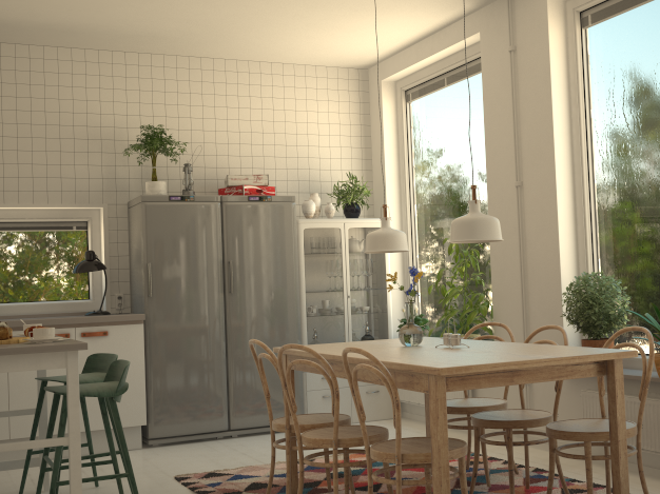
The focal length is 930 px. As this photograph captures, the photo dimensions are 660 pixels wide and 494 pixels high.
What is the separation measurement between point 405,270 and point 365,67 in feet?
5.74

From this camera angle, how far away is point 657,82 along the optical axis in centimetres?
495

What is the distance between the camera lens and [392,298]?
7647mm

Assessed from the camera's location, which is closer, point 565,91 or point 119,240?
point 565,91

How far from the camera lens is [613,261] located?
17.4 feet

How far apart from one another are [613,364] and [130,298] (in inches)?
170

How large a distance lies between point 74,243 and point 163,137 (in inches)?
40.9

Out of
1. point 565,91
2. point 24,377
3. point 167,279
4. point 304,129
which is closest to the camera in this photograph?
point 565,91

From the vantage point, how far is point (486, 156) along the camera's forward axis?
6.24 m

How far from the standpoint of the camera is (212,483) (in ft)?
17.1

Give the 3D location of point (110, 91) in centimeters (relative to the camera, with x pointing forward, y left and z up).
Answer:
(712, 163, 116)

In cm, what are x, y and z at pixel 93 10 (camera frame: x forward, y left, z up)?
(612, 151, 152)

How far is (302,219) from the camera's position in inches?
282

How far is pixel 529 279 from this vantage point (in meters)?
5.80

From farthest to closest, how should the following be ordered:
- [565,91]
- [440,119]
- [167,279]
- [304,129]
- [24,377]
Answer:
[304,129]
[440,119]
[167,279]
[24,377]
[565,91]

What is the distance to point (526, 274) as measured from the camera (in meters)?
5.83

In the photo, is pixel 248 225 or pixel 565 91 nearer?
pixel 565 91

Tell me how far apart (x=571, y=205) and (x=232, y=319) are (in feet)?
8.64

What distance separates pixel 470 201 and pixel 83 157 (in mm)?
3979

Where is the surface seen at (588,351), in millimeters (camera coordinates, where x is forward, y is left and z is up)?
(3678, -1036, -418)

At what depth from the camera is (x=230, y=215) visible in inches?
271

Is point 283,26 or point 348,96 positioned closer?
point 283,26

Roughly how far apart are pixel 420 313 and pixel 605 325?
258 cm
